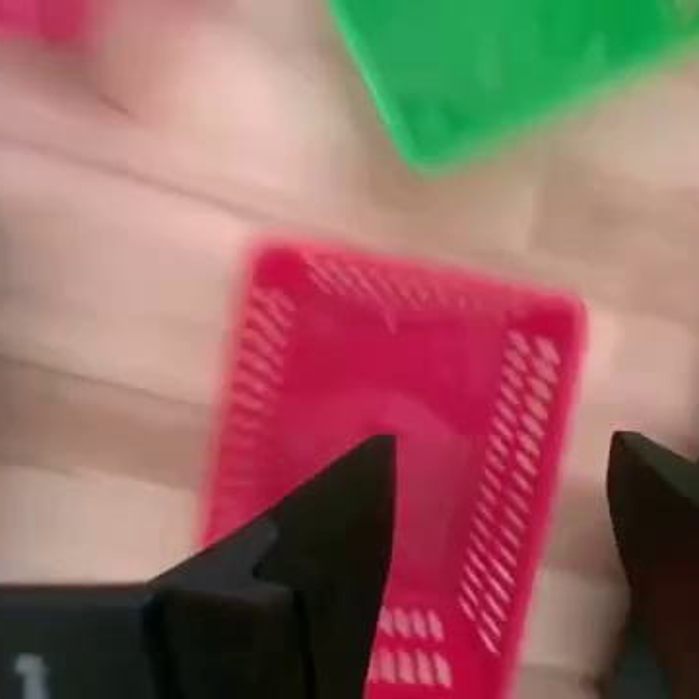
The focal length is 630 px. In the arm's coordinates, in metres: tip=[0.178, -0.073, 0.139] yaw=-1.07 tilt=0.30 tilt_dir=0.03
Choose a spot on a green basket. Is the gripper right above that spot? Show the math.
Green basket: pixel (501, 84)
Where the gripper would land: (413, 361)
Error right in the picture ≈ 0.029 m
Error up in the picture ≈ 0.107 m
Picture right, in the arm's axes = (cos(yaw), sin(yaw)) = (cos(-1.07), sin(-1.07)) = (0.480, -0.877)
Picture up, in the arm's axes = (-sin(yaw), cos(yaw)) = (0.877, 0.480)
Move = error right · picture right + error up · picture up = 0.029 · (0.480, -0.877) + 0.107 · (0.877, 0.480) = (0.108, 0.026) m
New position = tip + move = (0.178, -0.073) + (0.108, 0.026) = (0.286, -0.047) m
Length of the move = √(0.108² + 0.026²) = 0.111 m
Lined up (within 0.02 m)? 0.111 ≥ 0.02, so no
